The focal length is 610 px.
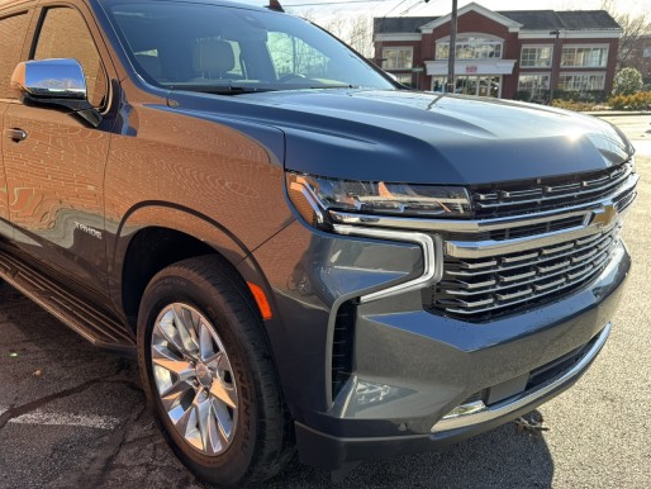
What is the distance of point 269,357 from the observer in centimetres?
209

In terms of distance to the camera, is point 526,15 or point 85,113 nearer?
point 85,113

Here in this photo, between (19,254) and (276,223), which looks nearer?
(276,223)

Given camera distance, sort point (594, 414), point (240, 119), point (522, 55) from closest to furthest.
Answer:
point (240, 119)
point (594, 414)
point (522, 55)

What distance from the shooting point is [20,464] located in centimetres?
259

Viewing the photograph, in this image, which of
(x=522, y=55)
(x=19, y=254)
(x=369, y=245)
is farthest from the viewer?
(x=522, y=55)

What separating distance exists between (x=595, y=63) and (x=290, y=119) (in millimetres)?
62666

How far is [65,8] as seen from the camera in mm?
3219

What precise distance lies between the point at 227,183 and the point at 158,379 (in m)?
1.02

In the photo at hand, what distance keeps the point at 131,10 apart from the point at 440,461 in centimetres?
263

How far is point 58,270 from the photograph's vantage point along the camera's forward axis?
132 inches

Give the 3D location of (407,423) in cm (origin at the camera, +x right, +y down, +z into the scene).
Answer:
(26, 57, 196)

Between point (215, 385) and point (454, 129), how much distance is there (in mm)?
1280

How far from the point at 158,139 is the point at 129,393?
1.54m

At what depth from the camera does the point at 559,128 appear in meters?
2.36

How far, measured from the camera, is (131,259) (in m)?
2.66

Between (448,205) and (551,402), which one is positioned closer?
(448,205)

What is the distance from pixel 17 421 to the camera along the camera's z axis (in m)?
2.95

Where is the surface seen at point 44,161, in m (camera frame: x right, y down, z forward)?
(-1.45, -0.43, 3.09)

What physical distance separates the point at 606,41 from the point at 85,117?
6284 centimetres

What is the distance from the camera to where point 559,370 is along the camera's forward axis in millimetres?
2430

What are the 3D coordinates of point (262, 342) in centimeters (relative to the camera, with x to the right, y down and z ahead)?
(-22, 34, 209)

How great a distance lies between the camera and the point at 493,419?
212 cm
